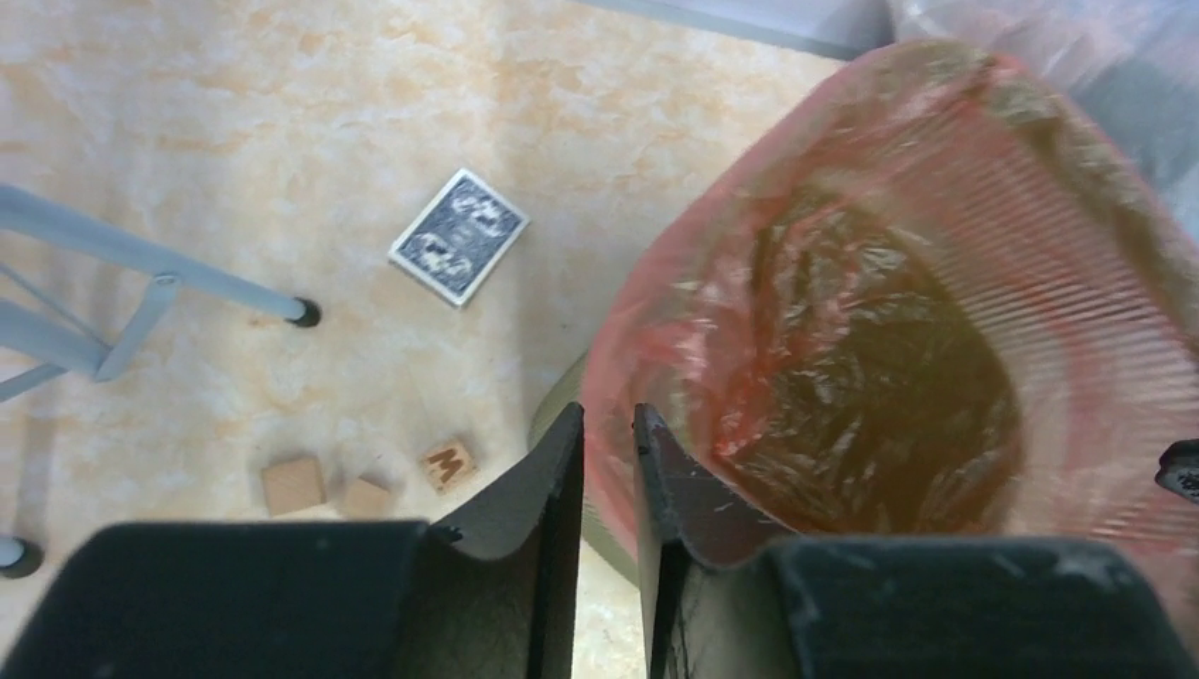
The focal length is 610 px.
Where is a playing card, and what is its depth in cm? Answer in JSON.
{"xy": [460, 236], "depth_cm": 44.9}
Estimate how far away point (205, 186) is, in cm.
41.7
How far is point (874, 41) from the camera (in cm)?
66.7
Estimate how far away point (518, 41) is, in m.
0.52
